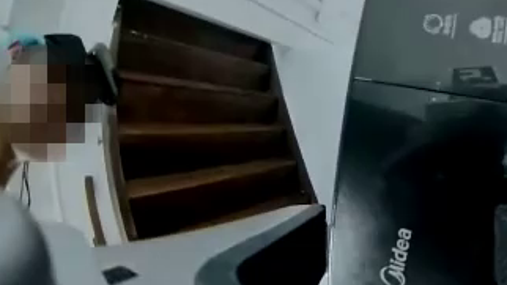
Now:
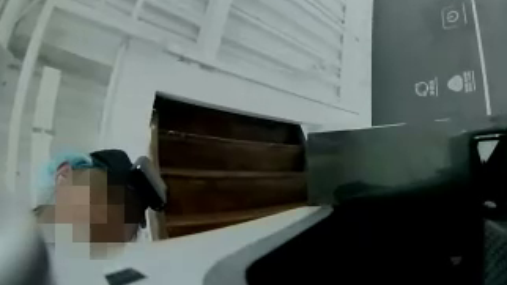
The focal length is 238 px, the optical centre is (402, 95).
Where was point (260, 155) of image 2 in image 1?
[225, 68]
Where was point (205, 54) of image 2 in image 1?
out of view
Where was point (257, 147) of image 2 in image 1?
[222, 59]
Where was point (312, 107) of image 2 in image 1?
[287, 27]
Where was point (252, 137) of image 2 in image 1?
[219, 48]
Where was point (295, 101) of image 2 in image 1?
[270, 17]
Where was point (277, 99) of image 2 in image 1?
[252, 12]
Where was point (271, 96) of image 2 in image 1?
[246, 8]
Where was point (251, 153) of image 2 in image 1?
[215, 65]
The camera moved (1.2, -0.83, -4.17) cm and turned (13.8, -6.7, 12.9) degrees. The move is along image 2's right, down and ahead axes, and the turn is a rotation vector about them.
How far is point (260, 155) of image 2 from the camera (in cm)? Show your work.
Match in image 1: (225, 68)
Lens distortion: too large to triangulate
Depth by eye ≈ 158.0 cm
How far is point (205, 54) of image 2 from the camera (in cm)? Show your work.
Match in image 1: out of view, so can't triangulate
Depth by eye ≈ 128.5 cm
